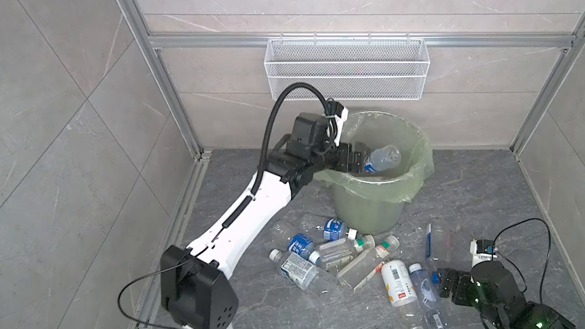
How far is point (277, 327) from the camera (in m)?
0.84
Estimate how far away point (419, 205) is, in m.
1.08
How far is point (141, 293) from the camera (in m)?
0.95
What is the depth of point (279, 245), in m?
0.96
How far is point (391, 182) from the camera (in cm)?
77.2
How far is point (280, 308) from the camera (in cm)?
87.1
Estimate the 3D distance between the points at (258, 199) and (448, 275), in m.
0.45
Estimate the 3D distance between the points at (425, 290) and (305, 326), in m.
0.33
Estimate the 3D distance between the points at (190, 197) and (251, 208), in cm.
70.5
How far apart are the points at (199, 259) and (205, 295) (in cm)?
5.0
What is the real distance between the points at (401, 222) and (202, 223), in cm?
61.4
